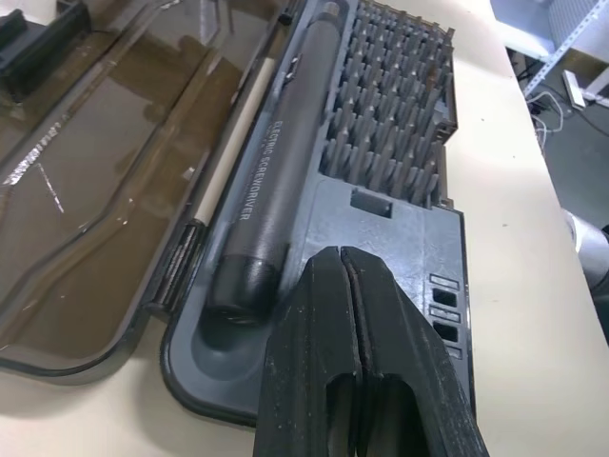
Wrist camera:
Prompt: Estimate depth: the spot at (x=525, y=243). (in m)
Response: Approximately 0.152 metres.

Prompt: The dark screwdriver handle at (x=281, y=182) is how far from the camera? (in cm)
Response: Depth: 11.6 centimetres.

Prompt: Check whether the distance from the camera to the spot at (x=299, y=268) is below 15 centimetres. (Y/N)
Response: Y.

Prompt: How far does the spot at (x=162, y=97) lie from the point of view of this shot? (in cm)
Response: Maybe 13.7 centimetres.

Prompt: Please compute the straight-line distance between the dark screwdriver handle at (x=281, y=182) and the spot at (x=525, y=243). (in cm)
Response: I get 10.6 centimetres.

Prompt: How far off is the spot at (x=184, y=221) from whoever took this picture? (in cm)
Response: 11.0 centimetres from the camera.

